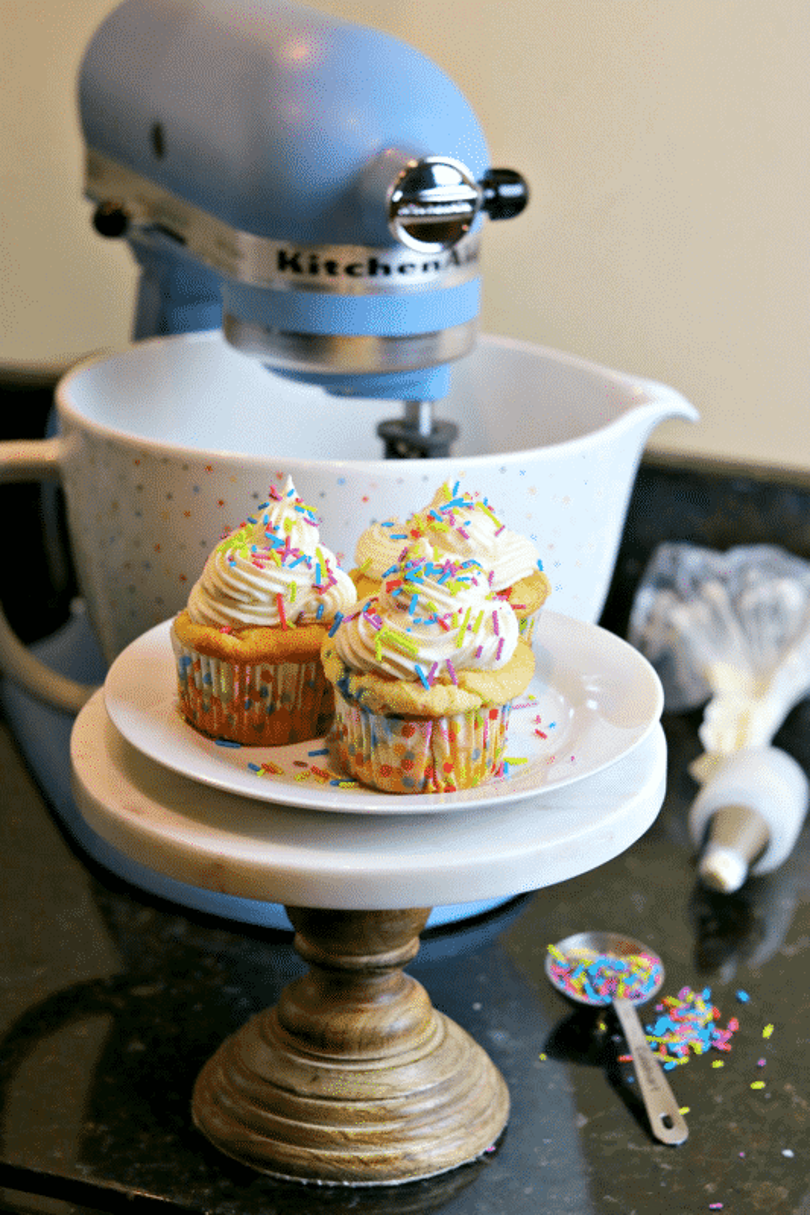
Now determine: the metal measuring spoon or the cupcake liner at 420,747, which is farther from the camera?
metal measuring spoon
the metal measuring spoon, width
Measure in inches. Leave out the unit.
1.3
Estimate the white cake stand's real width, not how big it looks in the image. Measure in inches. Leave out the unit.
6.8
